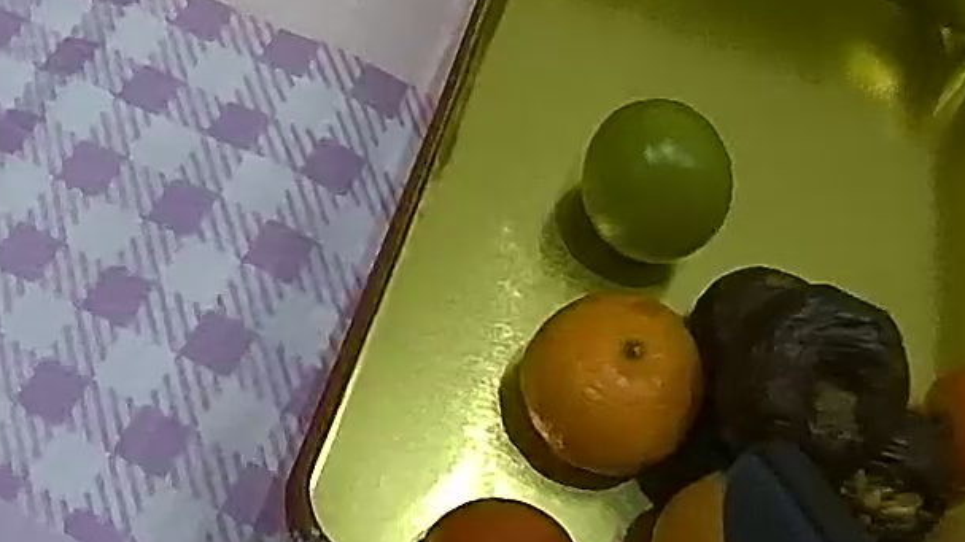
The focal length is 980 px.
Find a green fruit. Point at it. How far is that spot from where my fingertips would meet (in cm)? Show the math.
Where the fingertips would meet: pixel (335, 428), depth: about 13.1 cm
Green fruit: pixel (655, 174), depth: about 20.8 cm
Ahead = object depth - fingertip depth = 20.8 - 13.1 = 7.7 cm
Right of the fingertips: about 7.0 cm
Down from the fingertips: about -3.4 cm
Total distance = sqrt(ahead^2 + right^2 + down^2) = sqrt(7.7^2 + 7.0^2 + (-3.4)^2) = 10.9 cm
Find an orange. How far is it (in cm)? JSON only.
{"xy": [611, 374], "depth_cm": 18.5}
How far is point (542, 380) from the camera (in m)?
0.191
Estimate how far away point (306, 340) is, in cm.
21.4
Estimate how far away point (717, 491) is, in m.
0.174
